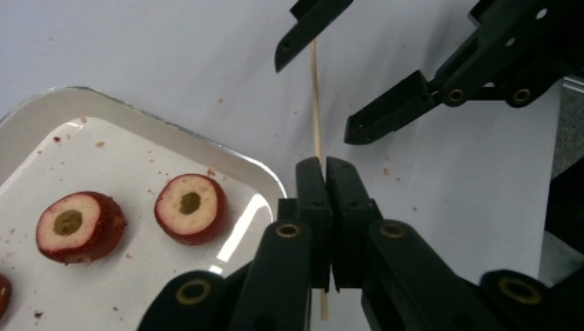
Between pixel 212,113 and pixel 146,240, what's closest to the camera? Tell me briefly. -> I'd say pixel 146,240.
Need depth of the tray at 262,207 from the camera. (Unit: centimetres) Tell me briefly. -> Looks like 14.7 centimetres.
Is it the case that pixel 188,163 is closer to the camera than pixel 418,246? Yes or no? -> No.
